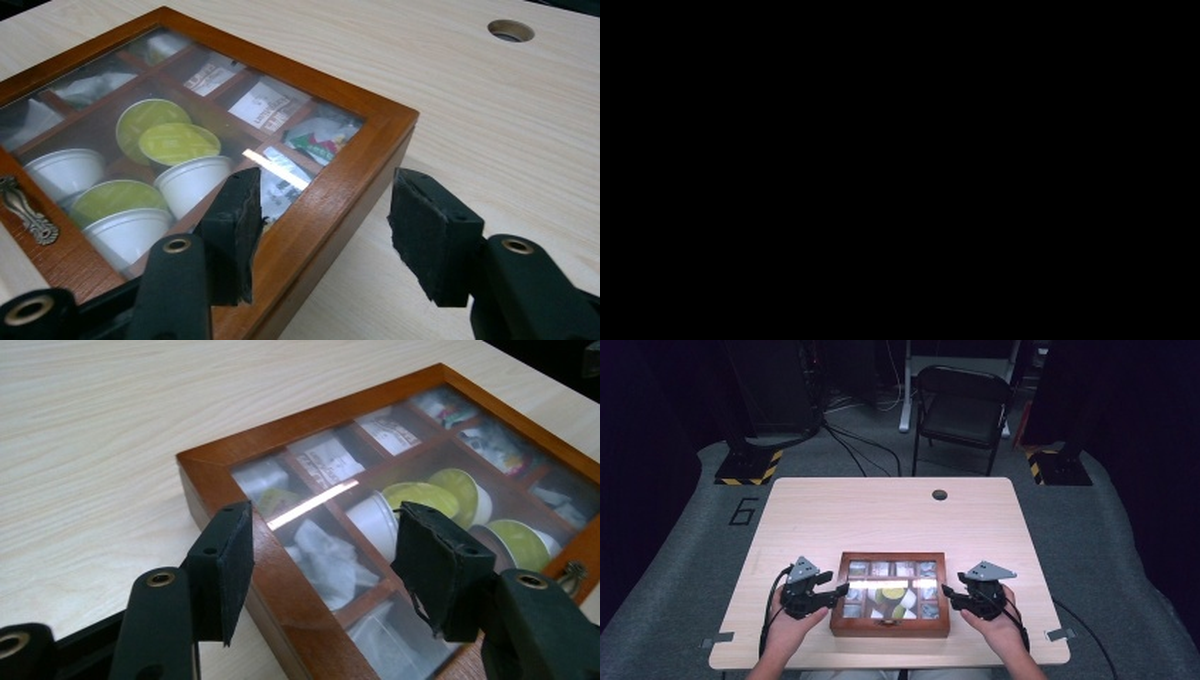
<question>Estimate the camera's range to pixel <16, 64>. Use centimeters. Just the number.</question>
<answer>34.1</answer>
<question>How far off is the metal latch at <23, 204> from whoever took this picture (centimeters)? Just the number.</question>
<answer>16.2</answer>
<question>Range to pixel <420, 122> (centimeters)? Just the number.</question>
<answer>26.9</answer>
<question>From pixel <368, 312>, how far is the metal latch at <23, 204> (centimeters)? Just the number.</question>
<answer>19.9</answer>
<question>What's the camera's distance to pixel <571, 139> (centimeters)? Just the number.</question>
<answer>25.3</answer>
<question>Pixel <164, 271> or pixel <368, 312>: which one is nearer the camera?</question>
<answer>pixel <164, 271></answer>
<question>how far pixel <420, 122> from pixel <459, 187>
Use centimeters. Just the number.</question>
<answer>6.9</answer>
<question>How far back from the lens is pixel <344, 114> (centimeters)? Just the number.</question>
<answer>20.3</answer>
